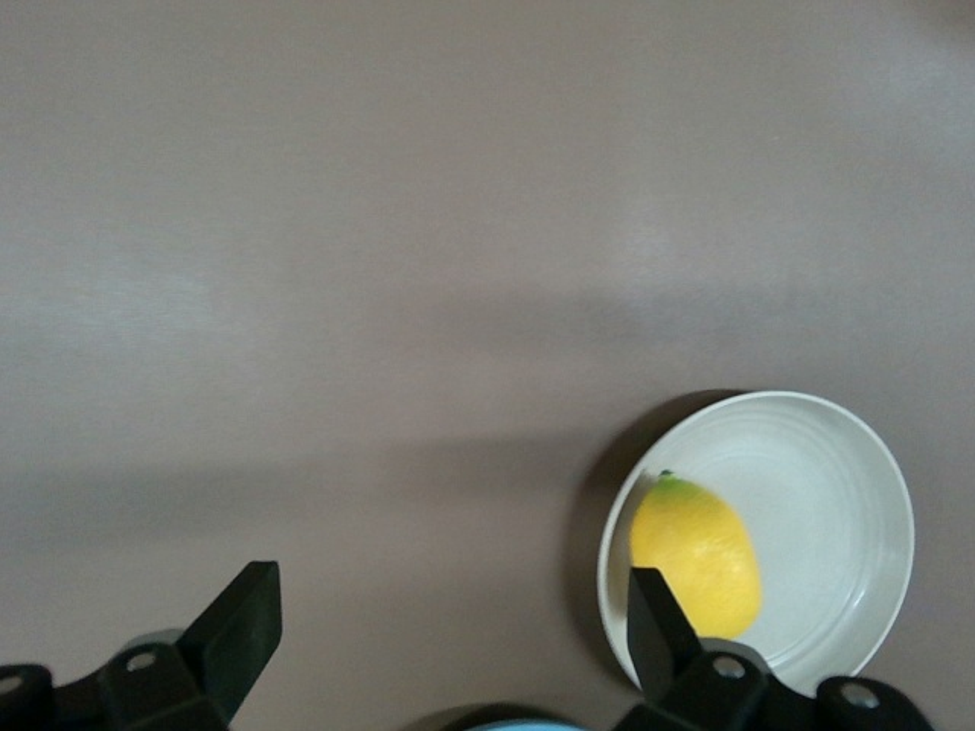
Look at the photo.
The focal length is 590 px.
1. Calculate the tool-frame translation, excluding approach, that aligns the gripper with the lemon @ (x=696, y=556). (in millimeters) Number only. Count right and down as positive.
(110, 38)
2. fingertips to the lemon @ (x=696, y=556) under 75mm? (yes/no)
no
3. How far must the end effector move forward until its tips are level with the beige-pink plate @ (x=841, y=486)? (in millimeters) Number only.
189
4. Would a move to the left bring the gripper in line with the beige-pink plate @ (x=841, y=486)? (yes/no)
no
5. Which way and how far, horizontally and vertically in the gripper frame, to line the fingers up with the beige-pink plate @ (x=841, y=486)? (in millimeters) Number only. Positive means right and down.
(221, 24)
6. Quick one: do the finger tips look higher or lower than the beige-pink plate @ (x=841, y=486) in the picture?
lower
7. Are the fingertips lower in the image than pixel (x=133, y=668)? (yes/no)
no
